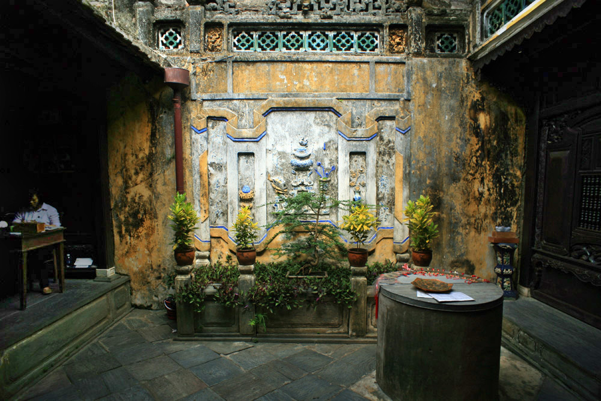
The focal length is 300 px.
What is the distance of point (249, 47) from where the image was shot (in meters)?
5.39

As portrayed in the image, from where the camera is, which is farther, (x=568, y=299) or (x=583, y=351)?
(x=568, y=299)

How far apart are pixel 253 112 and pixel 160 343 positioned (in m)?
3.93

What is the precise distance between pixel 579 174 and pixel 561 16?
2.14m

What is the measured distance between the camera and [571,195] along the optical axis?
434 centimetres

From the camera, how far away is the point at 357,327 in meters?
4.50

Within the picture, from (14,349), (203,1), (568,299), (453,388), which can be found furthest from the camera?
(203,1)

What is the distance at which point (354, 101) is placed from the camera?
17.5ft

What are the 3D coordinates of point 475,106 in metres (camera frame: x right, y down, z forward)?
(3.07, -1.65, 5.31)

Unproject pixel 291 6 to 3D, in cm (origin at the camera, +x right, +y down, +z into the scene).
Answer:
(-16, -340, 530)

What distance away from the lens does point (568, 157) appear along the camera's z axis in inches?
174

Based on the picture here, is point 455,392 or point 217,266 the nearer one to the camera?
point 455,392

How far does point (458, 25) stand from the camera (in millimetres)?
5324

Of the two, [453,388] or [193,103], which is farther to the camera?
[193,103]

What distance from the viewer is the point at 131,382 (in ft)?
11.5

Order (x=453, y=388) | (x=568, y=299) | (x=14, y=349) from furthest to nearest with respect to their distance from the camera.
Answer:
(x=568, y=299) > (x=14, y=349) > (x=453, y=388)

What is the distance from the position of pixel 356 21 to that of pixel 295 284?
4537 mm

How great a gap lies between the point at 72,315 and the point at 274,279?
9.27ft

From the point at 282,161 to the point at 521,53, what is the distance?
399cm

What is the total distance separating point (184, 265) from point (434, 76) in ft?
17.2

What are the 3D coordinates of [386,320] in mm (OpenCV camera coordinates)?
(900, 1248, 3158)

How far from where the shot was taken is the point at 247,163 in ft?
17.8

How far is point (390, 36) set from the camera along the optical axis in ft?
17.6
